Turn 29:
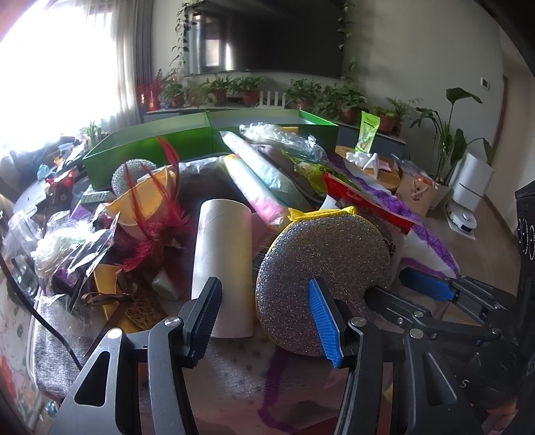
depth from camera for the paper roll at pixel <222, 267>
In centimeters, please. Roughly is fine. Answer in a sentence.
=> The camera depth at the paper roll at pixel <222, 267> is 13 centimeters.
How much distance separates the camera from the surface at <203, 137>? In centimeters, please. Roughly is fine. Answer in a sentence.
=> The depth of the surface at <203, 137> is 33 centimeters.
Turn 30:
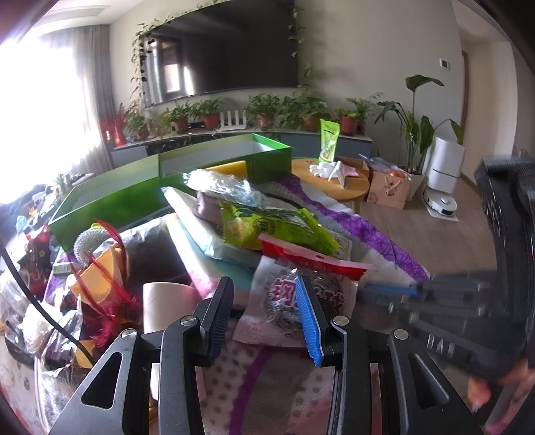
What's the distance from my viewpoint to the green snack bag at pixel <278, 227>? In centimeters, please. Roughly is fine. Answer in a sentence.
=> The camera is separated from the green snack bag at pixel <278, 227> by 20 centimeters.
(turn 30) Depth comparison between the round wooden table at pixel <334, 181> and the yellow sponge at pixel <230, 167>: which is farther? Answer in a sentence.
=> Of the pair the round wooden table at pixel <334, 181> and the yellow sponge at pixel <230, 167>, the one farther out is the round wooden table.
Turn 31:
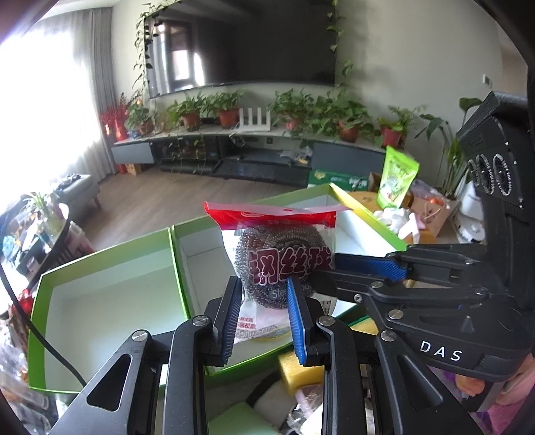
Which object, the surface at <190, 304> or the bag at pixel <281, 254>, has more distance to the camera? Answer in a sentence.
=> Between the surface at <190, 304> and the bag at pixel <281, 254>, the greater distance from the camera belongs to the surface at <190, 304>.
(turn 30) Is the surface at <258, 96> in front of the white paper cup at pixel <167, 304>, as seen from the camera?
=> no
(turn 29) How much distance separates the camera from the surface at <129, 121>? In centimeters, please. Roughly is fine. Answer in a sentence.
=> Measured from the camera, the surface at <129, 121> is 197 centimeters away.
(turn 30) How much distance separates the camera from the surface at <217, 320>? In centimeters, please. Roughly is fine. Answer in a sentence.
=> The surface at <217, 320> sits 8 centimeters from the camera.
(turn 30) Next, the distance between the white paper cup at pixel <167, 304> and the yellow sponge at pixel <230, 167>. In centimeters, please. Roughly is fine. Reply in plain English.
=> Straight-line distance, the white paper cup at pixel <167, 304> to the yellow sponge at pixel <230, 167>: 26 centimeters.
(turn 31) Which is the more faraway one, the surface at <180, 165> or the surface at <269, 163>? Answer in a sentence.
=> Checking the surface at <180, 165> against the surface at <269, 163>, the farther from the camera turns out to be the surface at <180, 165>.
